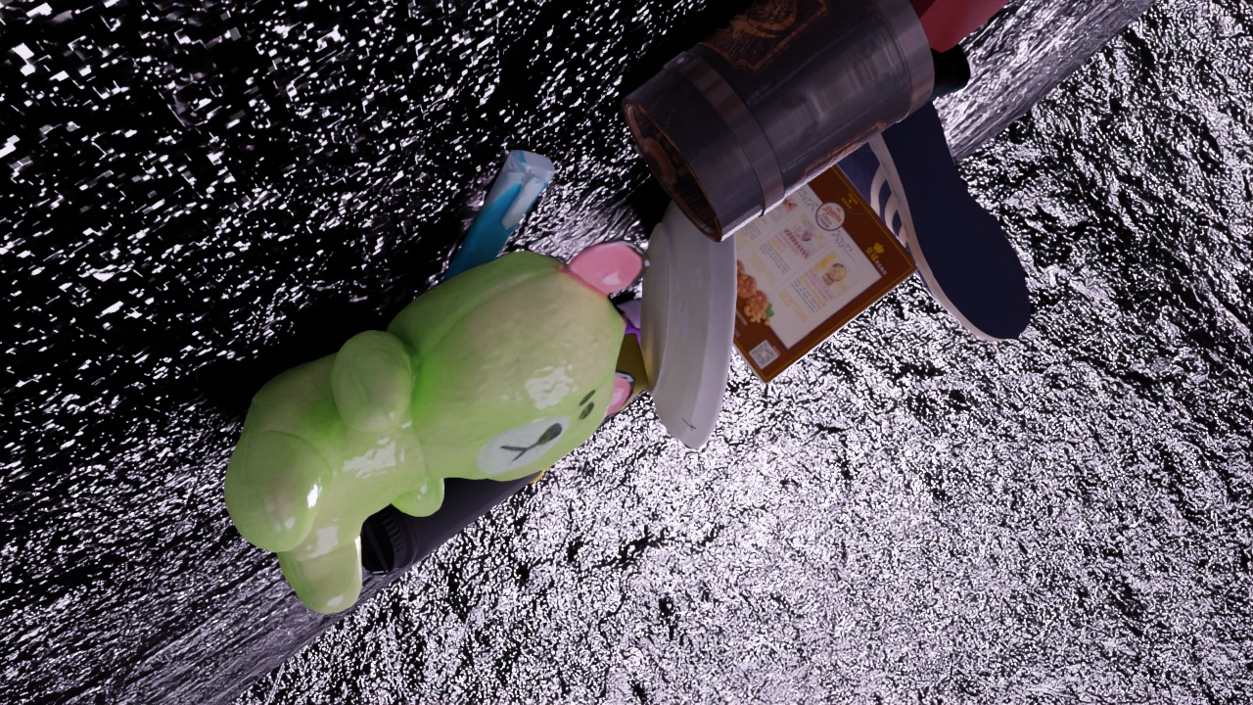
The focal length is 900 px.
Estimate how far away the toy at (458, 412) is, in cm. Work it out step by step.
Edges: (244, 538), (643, 259)
Actual size: about 22.5 cm
Size in the image = sqrt((643 - 244)^2 + (538 - 259)^2) = 487 px
Depth = focal length * actual size / size in the image = 900 * 22.5 / 487 = 41.6 cm
